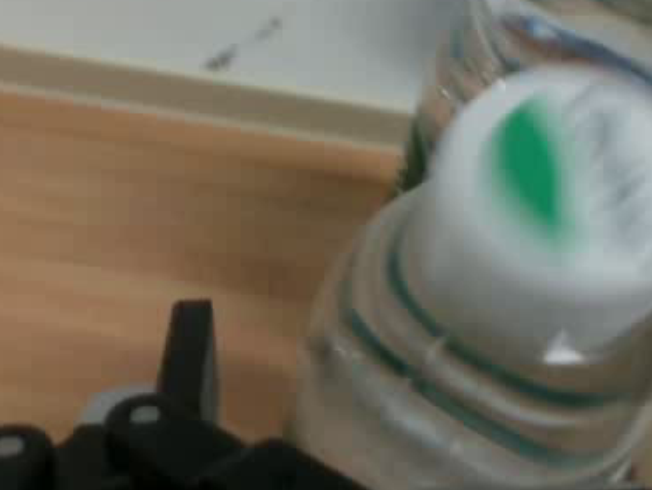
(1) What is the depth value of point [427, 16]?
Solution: 37.7 centimetres.
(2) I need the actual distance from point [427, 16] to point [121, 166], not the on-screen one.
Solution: 12.7 centimetres.
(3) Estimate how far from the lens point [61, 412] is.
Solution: 28.7 centimetres.
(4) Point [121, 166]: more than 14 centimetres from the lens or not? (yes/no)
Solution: Yes.
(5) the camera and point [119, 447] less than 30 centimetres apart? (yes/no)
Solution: Yes.
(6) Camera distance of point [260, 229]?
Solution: 32.0 centimetres.
